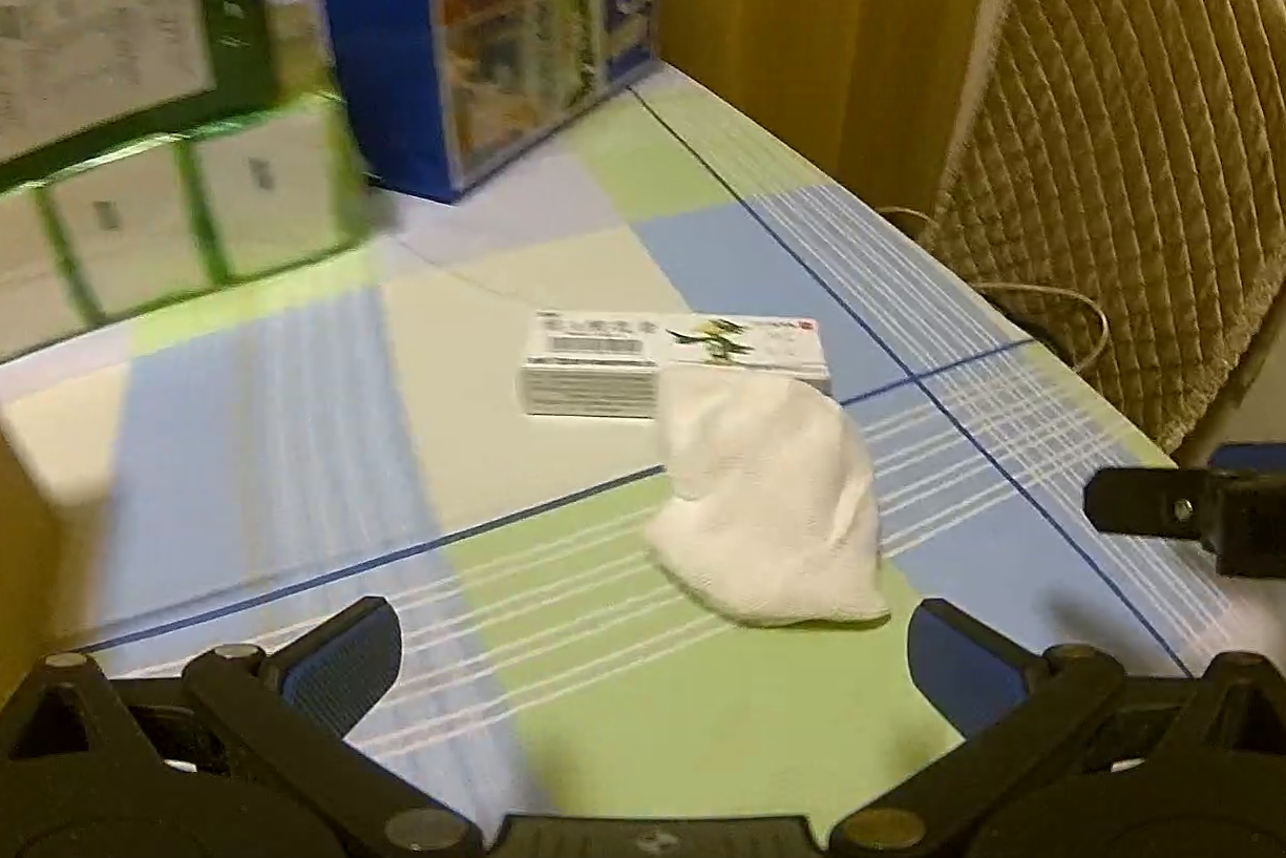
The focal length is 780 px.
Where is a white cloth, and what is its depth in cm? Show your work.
Pixel: (767, 527)
Opposite edges: (767, 373), (767, 624)
Size in the image = 624 - 373 = 251 px
True size ≈ 8.7 cm
Depth = focal length * true size / size in the image = 780 * 8.7 / 251 = 27.0 cm
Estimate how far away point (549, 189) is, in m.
0.477
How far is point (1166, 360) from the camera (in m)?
0.672
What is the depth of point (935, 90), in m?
0.898
